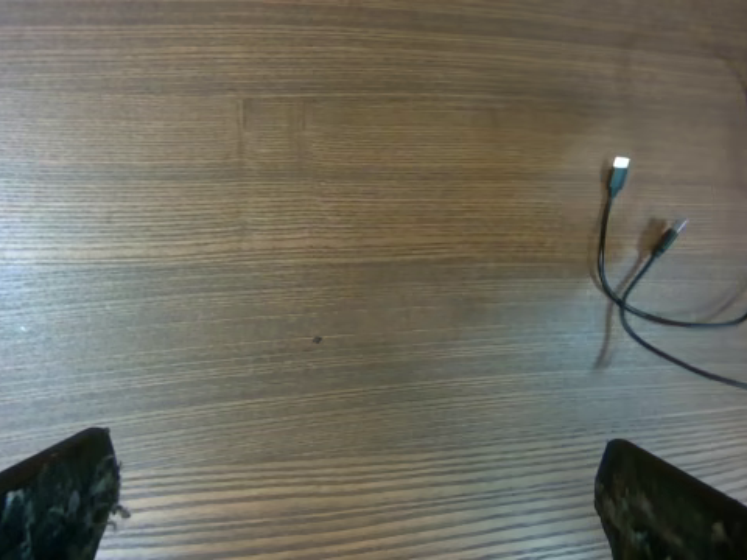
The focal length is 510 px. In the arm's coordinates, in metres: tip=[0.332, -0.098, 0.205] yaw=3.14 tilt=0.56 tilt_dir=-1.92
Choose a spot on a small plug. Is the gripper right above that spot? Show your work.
Small plug: pixel (671, 234)
Spot straight below the gripper: (288, 359)
Error right in the picture ≈ 0.281 m
Error up in the picture ≈ 0.088 m
Picture right, in the arm's axes = (cos(yaw), sin(yaw)) = (cos(3.14), sin(3.14)) = (-1.000, 0.002)
Picture up, in the arm's axes = (-sin(yaw), cos(yaw)) = (-0.002, -1.000)
Move = error right × picture right + error up × picture up = 0.281 × (-1.000, 0.002) + 0.088 × (-0.002, -1.000) = (-0.281, -0.087) m
Target = tip + move = (0.332, -0.098) + (-0.281, -0.087) = (0.051, -0.185) m
Length of the move = √((-0.281)² + (-0.087)²) = 0.294 m
Lined up (within 0.02 m)? 0.294 ≥ 0.02, so no
